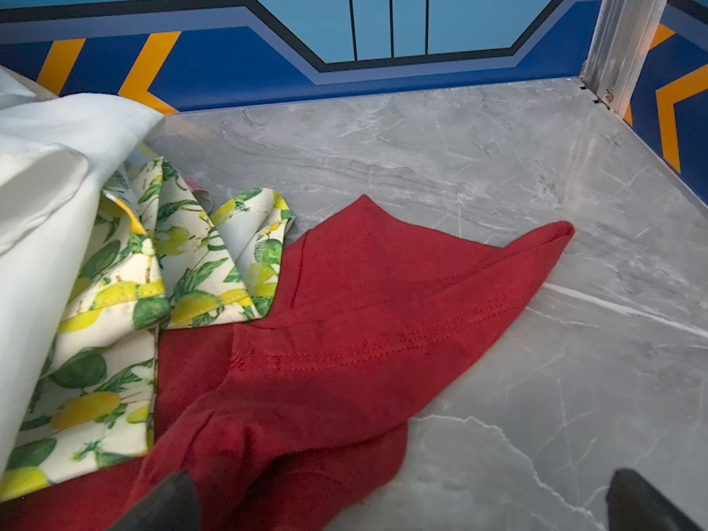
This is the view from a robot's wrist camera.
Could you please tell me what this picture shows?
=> The picture shows a red fabric item, a lemon-patterned fabric and a white fabric lying on a grey marble-look surface.
The cloth seen at (368, 306) or pixel (514, 116): which one is farther away from the camera?
=> Pixel (514, 116)
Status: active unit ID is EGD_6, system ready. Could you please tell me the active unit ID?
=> The active unit ID is EGD_6.
How far is the marble table seen at (657, 344) from where the picture was taken?
=> ~19.8 cm
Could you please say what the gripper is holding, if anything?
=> It doesn't appear to be holding anything.
Pixel (381, 160) farther than pixel (477, 367) by?
=> ~12.5 cm
In this picture, how far from the camera is pixel (616, 181)?
=> ~28.4 cm
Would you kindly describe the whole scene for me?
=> Several pieces of fabric are piled towards the left on a grey, marble-patterned surface: one red, one white, and one printed with lemons and green leaves. Behind them are blue panels with orange-yellow stripes, meeting at a metallic corner strip. Two dark, blurry tips, probably the gripper's, are visible at the bottom edge.
